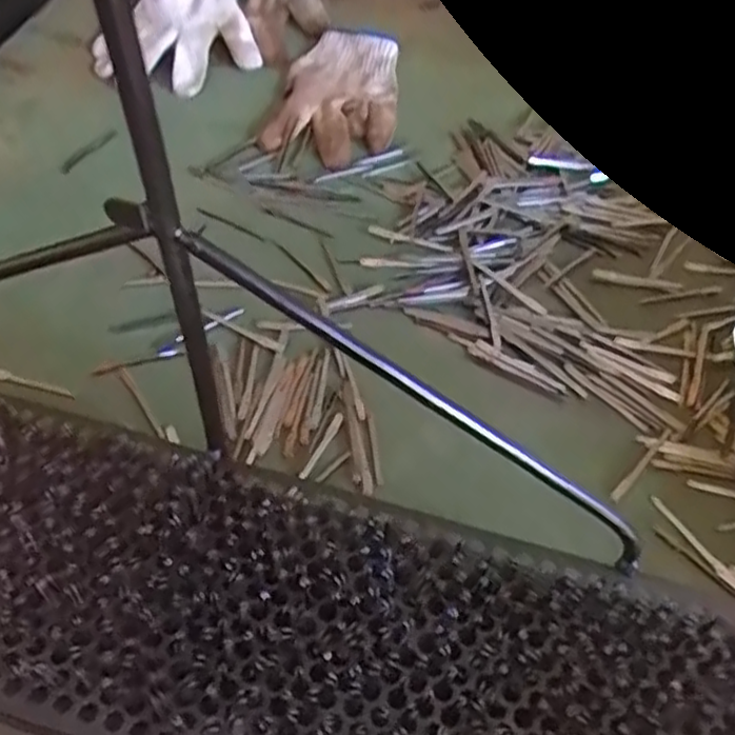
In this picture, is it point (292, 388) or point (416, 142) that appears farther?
point (416, 142)

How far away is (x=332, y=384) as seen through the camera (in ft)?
1.638

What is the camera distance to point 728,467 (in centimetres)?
47.5

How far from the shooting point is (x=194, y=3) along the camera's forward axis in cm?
71.9

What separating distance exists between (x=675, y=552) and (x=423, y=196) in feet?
1.106

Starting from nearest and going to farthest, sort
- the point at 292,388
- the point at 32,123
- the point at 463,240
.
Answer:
1. the point at 292,388
2. the point at 463,240
3. the point at 32,123

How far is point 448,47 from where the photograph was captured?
81.0 cm

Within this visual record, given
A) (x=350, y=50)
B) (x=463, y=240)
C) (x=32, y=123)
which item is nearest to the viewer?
(x=463, y=240)

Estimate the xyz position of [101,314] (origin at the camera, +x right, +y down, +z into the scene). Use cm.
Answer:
(-19.6, -3.9, 54.8)

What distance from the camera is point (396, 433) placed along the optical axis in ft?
1.603

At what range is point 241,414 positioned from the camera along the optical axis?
19.07 inches

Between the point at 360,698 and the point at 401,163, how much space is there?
1.505 ft

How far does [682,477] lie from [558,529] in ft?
0.302

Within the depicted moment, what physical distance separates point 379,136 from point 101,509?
434mm

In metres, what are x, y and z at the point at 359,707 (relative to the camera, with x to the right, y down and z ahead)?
(-0.003, 0.144, 0.315)

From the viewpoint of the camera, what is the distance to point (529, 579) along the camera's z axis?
1.128ft

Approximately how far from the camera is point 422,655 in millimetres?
325

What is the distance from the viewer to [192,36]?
0.707 metres

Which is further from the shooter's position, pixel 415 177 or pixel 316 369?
pixel 415 177

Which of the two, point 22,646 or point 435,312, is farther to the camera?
point 435,312

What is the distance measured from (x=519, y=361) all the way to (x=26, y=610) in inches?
13.14

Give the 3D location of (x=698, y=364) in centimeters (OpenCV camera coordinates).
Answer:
(23.0, -0.2, 51.7)

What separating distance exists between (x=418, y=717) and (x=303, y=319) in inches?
6.84
